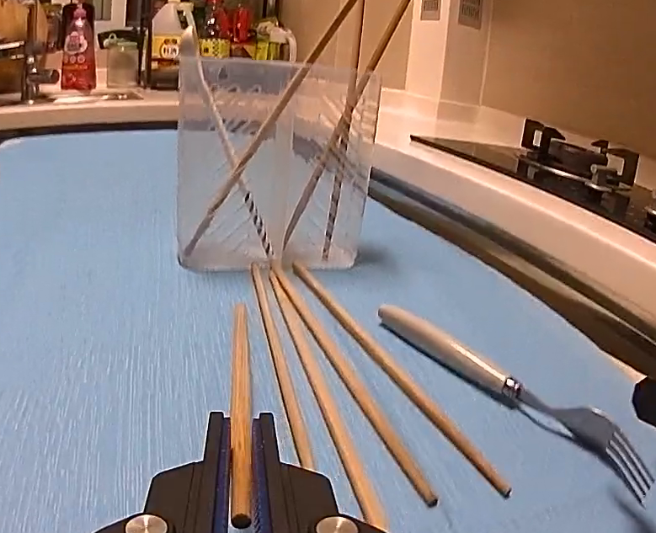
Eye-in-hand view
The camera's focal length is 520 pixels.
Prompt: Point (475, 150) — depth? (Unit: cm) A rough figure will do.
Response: 77 cm

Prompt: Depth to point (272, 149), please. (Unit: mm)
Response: 365 mm

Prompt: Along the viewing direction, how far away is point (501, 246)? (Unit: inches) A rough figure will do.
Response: 21 in

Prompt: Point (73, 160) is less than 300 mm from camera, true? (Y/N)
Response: N

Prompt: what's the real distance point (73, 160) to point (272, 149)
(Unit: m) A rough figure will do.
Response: 0.42 m

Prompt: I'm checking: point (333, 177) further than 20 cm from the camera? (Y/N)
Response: Y

